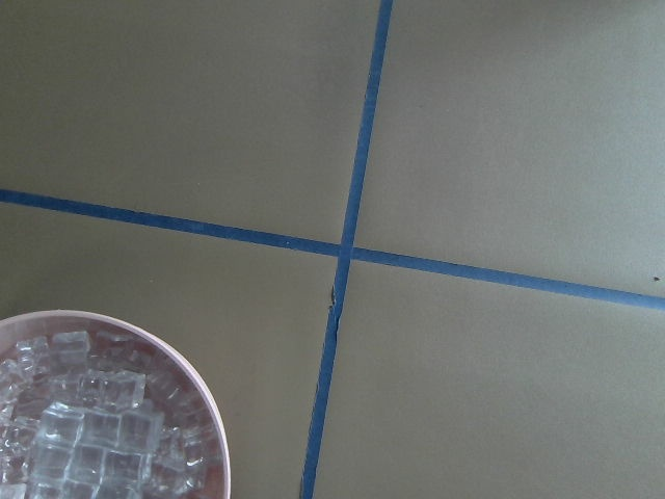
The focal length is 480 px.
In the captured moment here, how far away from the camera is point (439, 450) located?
38.2 centimetres

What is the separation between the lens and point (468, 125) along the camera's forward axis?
0.406 metres

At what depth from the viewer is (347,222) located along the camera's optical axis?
1.293ft

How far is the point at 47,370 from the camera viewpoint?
1.059 ft

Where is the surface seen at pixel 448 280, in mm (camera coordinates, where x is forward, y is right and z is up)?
(394, 94, -26)

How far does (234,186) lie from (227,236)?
41 mm

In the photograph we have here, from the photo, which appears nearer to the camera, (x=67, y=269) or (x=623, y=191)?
(x=67, y=269)

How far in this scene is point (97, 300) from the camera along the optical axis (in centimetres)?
37.8

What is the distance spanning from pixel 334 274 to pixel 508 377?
16.4cm

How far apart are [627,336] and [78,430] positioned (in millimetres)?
421

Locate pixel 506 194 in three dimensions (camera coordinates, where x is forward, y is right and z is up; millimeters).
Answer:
(402, 145, 44)

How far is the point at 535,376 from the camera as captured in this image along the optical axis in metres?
0.391

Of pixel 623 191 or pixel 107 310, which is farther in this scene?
pixel 623 191

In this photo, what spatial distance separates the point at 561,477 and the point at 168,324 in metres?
0.337

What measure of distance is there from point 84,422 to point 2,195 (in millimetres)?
197

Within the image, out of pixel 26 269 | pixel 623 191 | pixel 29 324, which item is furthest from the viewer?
pixel 623 191

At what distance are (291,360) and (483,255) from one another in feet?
0.586

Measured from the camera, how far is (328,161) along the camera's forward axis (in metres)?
0.398

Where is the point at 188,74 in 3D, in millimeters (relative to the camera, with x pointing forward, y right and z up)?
(398, -120, 144)

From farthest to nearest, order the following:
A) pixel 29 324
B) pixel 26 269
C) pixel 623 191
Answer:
pixel 623 191 > pixel 26 269 > pixel 29 324

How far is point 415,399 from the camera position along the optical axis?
15.14 inches

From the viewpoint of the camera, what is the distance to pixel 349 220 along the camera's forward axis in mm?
394
